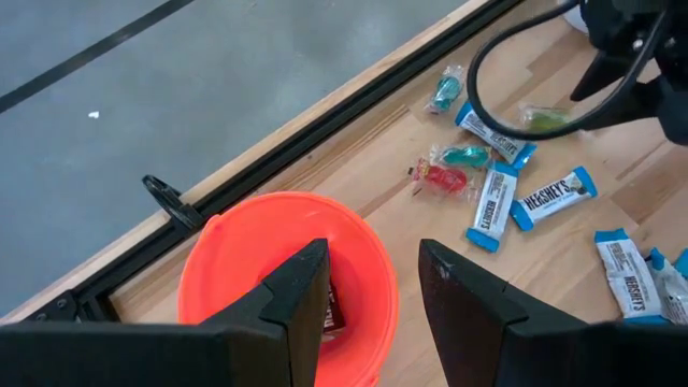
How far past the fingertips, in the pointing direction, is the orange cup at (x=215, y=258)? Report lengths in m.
0.133 meters.
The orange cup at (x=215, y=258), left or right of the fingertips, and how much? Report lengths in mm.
Left by 109 millimeters.
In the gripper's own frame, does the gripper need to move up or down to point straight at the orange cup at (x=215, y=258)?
Down.
